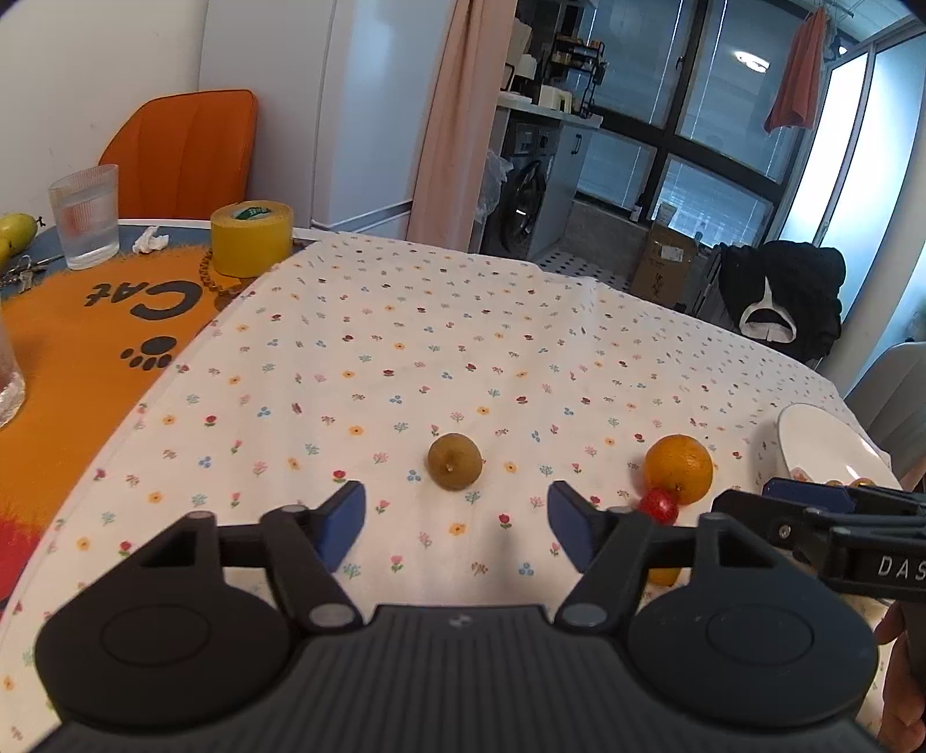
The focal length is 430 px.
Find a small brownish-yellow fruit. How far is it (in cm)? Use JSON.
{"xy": [455, 461], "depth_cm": 20.6}
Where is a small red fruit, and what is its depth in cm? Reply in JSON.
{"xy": [660, 505], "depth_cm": 20.5}
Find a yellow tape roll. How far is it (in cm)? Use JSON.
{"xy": [252, 233], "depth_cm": 32.6}
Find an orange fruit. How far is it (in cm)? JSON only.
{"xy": [680, 466], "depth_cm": 21.2}
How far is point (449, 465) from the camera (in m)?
0.21
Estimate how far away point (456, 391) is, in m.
0.27
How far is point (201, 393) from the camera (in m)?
0.22
